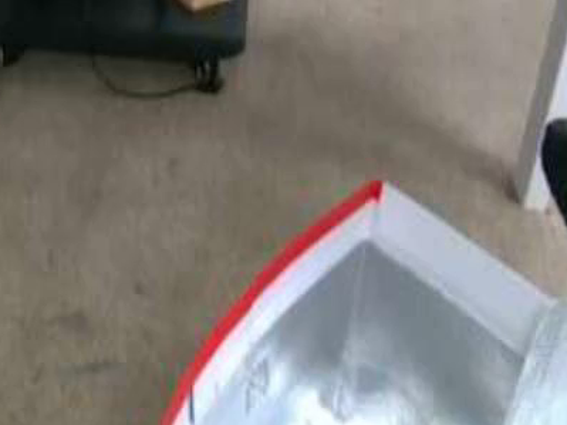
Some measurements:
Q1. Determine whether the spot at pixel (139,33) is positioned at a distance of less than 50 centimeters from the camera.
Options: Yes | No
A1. No

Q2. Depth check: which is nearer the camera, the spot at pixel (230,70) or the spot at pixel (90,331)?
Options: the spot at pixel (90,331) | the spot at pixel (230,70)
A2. the spot at pixel (90,331)

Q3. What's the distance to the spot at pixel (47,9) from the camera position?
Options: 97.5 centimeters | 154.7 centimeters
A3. 97.5 centimeters

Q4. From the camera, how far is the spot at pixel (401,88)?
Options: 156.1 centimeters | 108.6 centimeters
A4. 108.6 centimeters

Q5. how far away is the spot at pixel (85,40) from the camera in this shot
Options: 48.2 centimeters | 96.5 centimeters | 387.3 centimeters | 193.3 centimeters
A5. 96.5 centimeters

